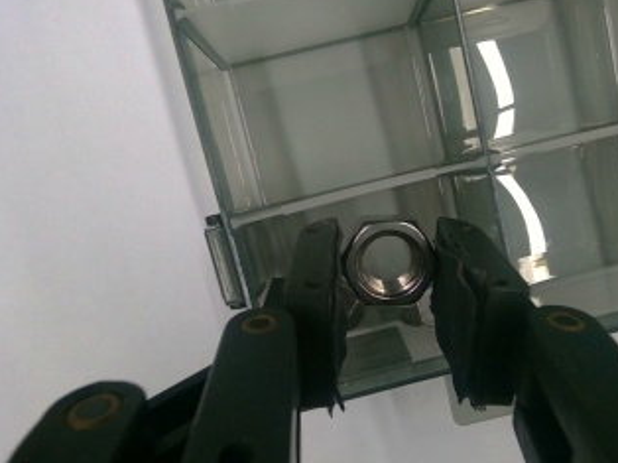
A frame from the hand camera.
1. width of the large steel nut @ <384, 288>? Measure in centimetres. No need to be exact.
2 centimeters
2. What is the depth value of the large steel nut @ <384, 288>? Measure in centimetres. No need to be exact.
9 centimeters
